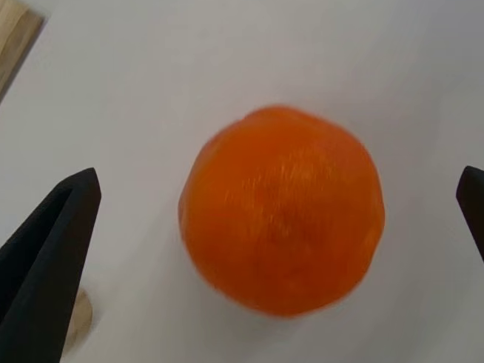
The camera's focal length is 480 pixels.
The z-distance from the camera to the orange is 0.14 m.
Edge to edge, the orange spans 0.07 m.
